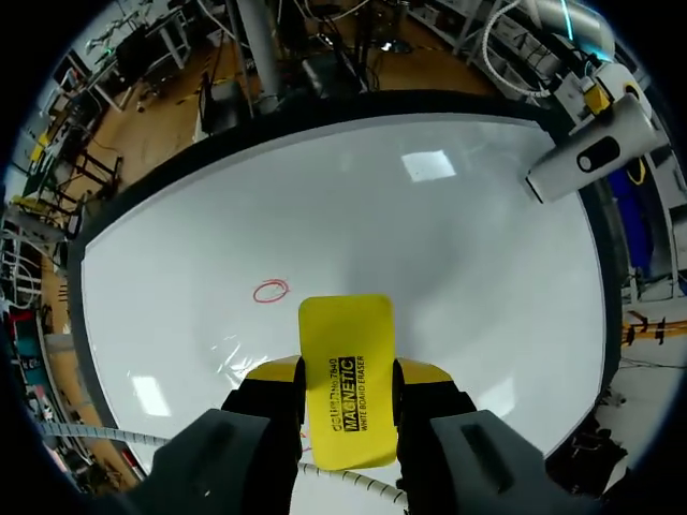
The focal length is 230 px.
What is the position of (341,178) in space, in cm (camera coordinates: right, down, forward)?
(-0.7, -8.1, 20.9)

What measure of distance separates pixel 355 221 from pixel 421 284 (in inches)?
3.24

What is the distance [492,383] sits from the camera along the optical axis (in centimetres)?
18.3

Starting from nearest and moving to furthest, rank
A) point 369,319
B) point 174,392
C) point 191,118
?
point 369,319 < point 174,392 < point 191,118

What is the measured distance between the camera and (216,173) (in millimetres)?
206

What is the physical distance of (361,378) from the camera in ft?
0.305

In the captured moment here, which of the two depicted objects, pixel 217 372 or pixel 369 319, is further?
pixel 217 372

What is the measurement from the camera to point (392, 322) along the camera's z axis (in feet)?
0.343

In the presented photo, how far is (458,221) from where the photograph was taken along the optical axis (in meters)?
0.208

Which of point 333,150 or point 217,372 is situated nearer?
point 217,372

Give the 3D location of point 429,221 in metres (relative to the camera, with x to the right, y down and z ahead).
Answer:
(0.078, -0.039, 0.206)

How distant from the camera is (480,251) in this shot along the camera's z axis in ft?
0.669

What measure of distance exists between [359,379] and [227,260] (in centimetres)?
16.5

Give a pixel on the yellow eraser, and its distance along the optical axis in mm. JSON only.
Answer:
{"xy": [346, 377], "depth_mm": 93}

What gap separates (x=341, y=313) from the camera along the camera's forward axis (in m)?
0.103

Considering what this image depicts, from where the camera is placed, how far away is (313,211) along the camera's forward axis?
0.203 meters

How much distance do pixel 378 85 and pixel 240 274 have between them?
1.492 metres

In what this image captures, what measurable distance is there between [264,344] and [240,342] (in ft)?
0.078
